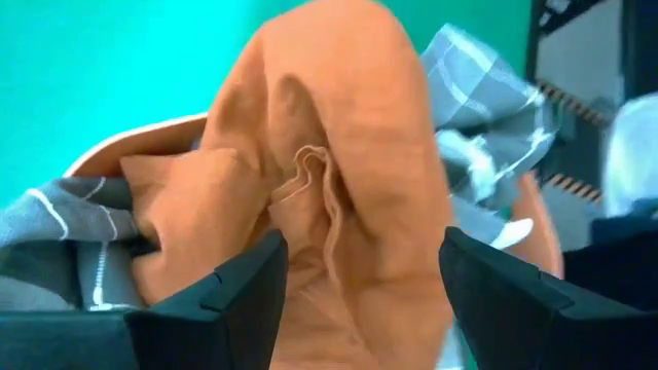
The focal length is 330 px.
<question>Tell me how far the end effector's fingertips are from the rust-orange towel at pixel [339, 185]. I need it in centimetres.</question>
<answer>Close to 4 cm.</answer>
